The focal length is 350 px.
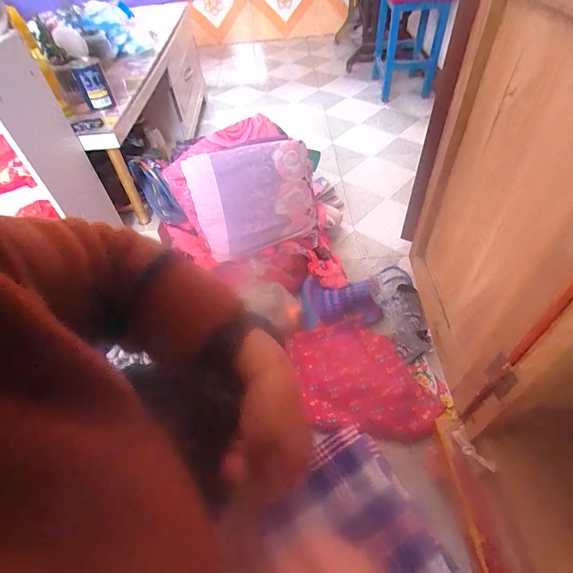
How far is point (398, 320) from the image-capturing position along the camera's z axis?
92.5 cm

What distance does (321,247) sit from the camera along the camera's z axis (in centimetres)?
110.0

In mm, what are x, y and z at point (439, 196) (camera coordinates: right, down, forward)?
(301, -178, 693)

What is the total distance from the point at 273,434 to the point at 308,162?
2.816 ft

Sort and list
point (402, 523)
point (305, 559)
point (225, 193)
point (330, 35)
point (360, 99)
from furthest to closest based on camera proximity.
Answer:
point (330, 35) → point (360, 99) → point (225, 193) → point (402, 523) → point (305, 559)

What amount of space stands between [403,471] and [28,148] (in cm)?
105.0

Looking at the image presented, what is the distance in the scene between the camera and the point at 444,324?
0.69m

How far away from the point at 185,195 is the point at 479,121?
796mm

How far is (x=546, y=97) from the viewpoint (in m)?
0.40

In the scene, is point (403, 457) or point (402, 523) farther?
point (403, 457)

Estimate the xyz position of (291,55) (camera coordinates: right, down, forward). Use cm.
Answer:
(2.8, -136.4, 207.1)

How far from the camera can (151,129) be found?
56.99 inches

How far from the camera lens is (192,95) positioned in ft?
5.94

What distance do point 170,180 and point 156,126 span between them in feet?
1.61

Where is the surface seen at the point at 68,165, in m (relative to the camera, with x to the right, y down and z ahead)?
(-0.539, -0.299, 0.870)

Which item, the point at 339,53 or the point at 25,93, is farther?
the point at 339,53

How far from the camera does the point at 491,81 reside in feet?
1.63

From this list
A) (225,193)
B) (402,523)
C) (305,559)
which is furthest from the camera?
(225,193)

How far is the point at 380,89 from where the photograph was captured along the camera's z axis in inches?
70.03

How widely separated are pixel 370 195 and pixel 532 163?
93.4 cm

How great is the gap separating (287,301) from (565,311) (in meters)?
0.64

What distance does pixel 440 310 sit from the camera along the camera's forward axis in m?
0.71

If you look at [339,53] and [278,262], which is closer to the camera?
[278,262]
